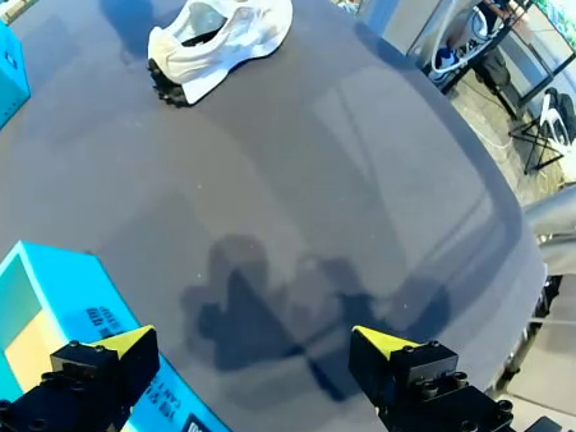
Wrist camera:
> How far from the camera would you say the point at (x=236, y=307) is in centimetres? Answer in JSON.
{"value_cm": 30.3}
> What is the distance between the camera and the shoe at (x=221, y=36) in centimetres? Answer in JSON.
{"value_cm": 29.3}
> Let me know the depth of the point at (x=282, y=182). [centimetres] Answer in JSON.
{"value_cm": 34.5}
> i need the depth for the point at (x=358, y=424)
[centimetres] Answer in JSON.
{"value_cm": 28.7}
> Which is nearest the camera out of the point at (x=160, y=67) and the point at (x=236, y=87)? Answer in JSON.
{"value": "point at (x=160, y=67)"}
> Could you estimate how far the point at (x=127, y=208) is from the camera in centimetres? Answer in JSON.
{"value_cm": 30.9}
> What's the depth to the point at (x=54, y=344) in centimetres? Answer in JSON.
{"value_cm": 24.1}
